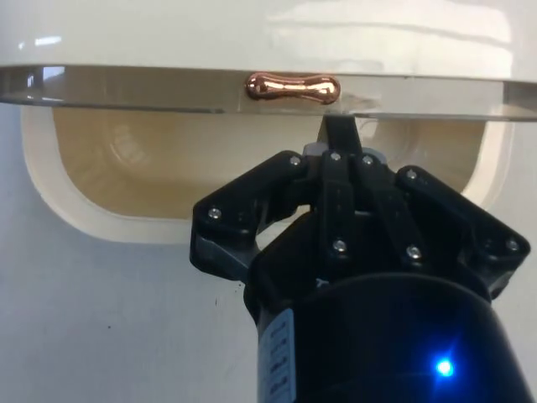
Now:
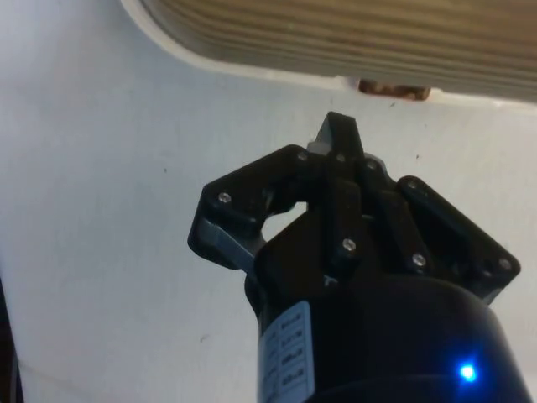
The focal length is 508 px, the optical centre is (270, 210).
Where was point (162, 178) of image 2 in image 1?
[113, 333]
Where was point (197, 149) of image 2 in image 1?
[143, 303]
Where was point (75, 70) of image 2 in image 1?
[32, 247]
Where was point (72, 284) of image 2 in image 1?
out of view
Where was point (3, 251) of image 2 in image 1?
out of view
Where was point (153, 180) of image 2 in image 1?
[105, 336]
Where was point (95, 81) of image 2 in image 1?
[49, 253]
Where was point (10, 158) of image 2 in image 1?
out of view
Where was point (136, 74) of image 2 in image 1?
[85, 244]
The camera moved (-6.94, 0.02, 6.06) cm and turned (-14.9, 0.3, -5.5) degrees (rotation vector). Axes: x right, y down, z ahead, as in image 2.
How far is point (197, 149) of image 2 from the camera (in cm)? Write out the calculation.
Same point in image 1: (143, 303)
Lens distortion: small
With the camera's turn undone = (143, 303) rotated by (14.9, -0.3, 5.5) degrees = (140, 157)
Shift in x = 140 - 197 = -57 px
Pixels from centre = 140 - 270 = -130 px
Depth = (focal length · move right - pixels from centre · move ahead) / shift = (508 · (-6.94) - (-130) · 6.06) / (-57) = (-3525.52 - (-787.8)) / (-57) = -2737.72 / (-57) = 48.0 cm
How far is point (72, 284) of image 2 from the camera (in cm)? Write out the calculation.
Same point in image 1: out of view, so can't triangulate
Estimated depth ≈ 56.3 cm
